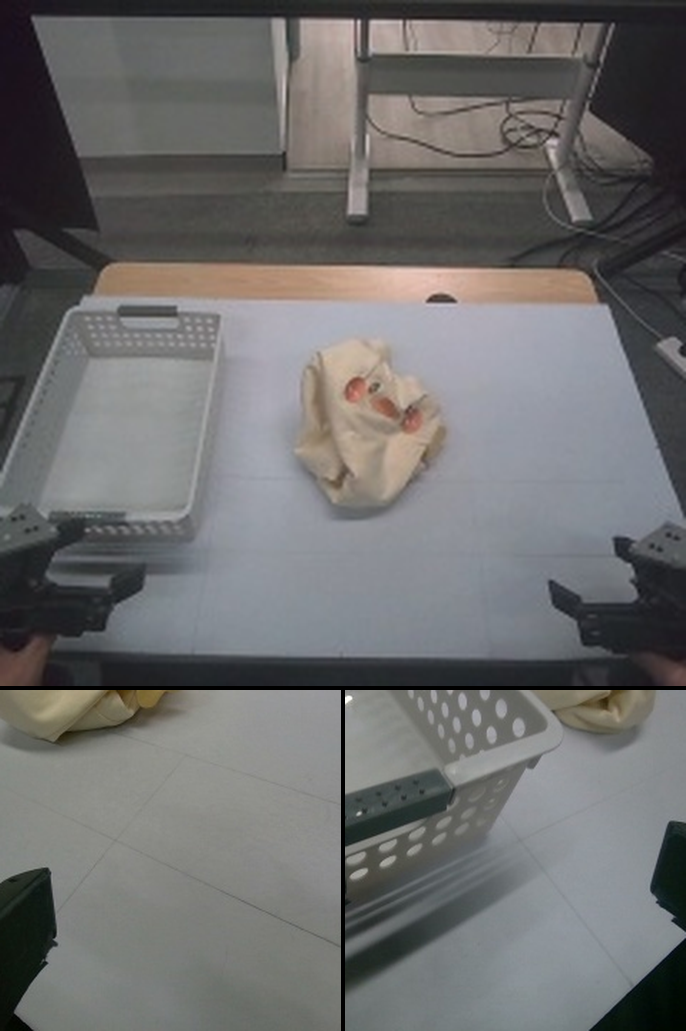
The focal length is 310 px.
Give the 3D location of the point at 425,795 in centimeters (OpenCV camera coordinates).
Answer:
(-2.9, -2.1, 9.7)

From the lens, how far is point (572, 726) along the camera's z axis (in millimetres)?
295

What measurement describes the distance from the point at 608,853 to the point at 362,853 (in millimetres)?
165

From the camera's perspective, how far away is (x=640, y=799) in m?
0.271

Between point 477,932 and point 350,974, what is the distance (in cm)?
6.5

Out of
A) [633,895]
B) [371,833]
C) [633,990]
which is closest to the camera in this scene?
[371,833]

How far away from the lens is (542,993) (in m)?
0.162

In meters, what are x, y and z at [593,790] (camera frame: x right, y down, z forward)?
(0.061, -0.056, 0.258)

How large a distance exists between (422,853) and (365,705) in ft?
0.483

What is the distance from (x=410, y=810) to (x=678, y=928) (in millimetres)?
191

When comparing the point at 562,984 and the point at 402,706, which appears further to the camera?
the point at 402,706

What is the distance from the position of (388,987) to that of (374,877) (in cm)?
5.3

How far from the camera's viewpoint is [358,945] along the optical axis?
142mm

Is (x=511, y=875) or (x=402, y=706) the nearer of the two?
(x=511, y=875)

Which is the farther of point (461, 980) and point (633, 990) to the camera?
point (633, 990)

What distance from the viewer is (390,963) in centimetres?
14.4

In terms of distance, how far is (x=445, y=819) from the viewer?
146mm

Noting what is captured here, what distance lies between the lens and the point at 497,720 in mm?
161

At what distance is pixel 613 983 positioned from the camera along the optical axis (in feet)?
0.585

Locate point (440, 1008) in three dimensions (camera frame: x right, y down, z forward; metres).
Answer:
(-0.035, 0.069, 0.141)

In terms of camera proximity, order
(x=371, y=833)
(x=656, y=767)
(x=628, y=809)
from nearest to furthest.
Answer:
(x=371, y=833) < (x=628, y=809) < (x=656, y=767)

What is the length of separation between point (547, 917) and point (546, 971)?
3.1 centimetres

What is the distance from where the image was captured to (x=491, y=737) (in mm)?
168
